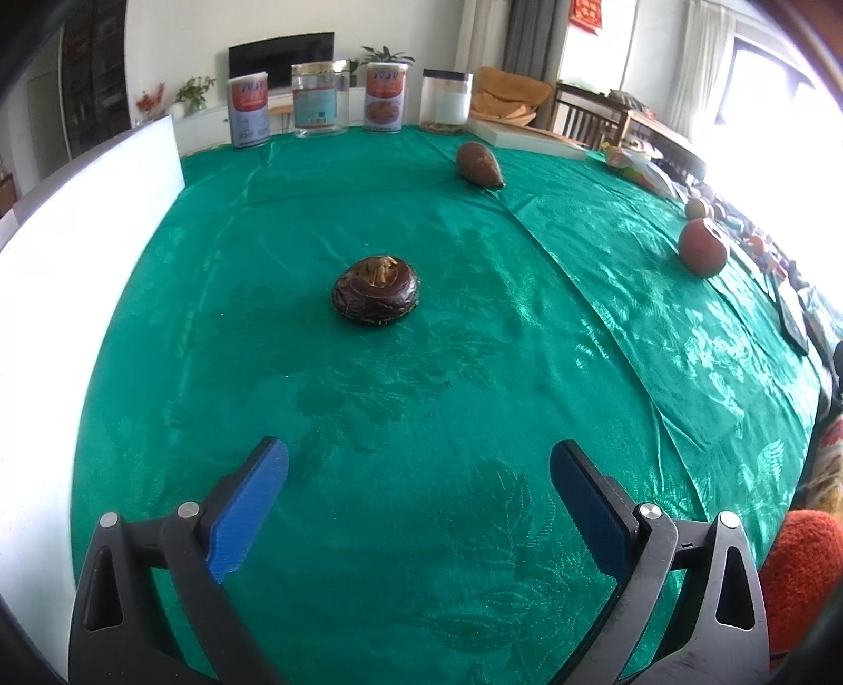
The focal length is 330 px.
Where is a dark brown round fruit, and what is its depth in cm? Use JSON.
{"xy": [375, 291], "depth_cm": 15.0}
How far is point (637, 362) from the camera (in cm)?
16.4
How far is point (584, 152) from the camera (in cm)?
47.5
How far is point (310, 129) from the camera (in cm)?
39.7
